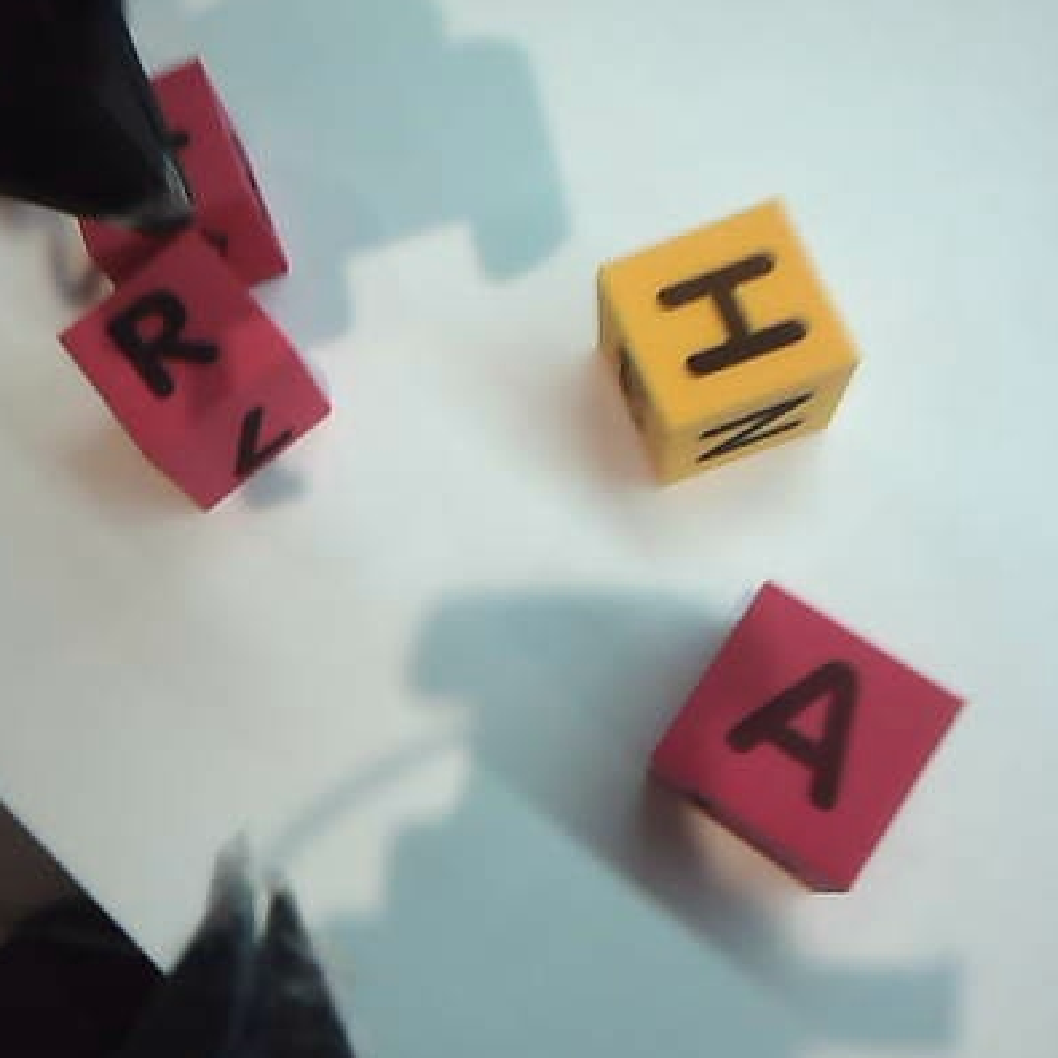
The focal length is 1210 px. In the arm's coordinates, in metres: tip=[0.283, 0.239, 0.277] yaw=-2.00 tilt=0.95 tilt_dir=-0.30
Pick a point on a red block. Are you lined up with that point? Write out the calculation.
Red block: at (804, 732)
Spot straight below the gripper: (508, 941)
Offset right in the image ≈ 0.073 m
Offset up in the image ≈ 0.045 m
Image right, in the arm's axes = (cos(yaw), sin(yaw)) = (cos(-2.00), sin(-2.00)) = (-0.416, -0.909)
Image up, in the arm's axes = (-sin(yaw), cos(yaw)) = (0.909, -0.416)
Move = offset right × image right + offset up × image up = 0.073 × (-0.416, -0.909) + 0.045 × (0.909, -0.416) = (0.011, -0.085) m
Target = tip + move = (0.283, 0.239) + (0.011, -0.085) = (0.294, 0.154) m
Length of the move = √(0.011² + (-0.085)²) = 0.086 m
Lined up (within 0.02 m)? 0.086 ≥ 0.02, so no
